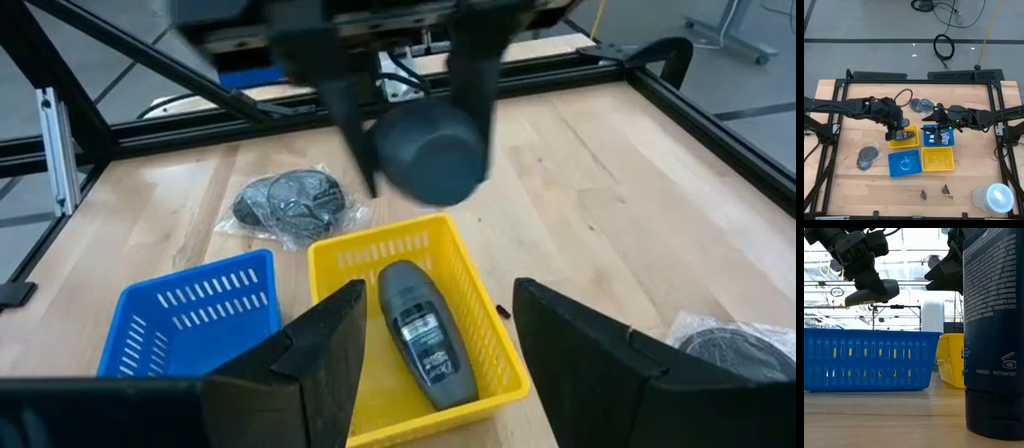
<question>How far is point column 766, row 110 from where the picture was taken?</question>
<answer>192 centimeters from the camera.</answer>
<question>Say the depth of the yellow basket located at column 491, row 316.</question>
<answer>25 centimeters.</answer>
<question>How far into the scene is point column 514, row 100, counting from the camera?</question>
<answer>55 centimeters or so.</answer>
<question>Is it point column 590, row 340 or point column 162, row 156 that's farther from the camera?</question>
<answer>It would be point column 162, row 156.</answer>
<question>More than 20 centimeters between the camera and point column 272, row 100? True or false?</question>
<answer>true</answer>
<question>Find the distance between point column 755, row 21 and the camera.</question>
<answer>Roughly 261 centimeters from the viewpoint.</answer>
